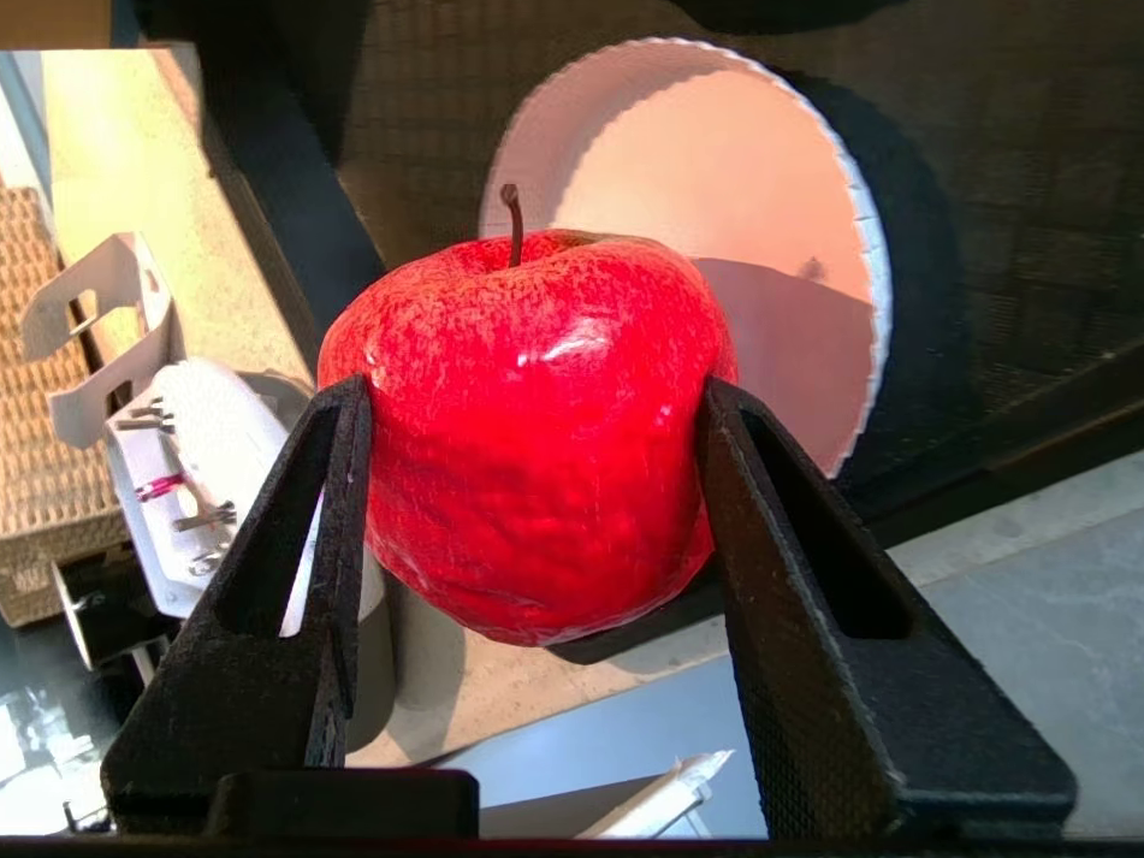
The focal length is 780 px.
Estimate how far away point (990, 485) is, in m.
0.119
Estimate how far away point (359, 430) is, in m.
0.113
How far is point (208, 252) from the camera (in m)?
0.427
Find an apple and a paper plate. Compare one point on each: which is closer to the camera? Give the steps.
Apple: pixel (534, 348), depth: about 11.4 cm
Paper plate: pixel (668, 149), depth: about 15.3 cm
Comparison: 11.4 < 15.3
Answer: apple
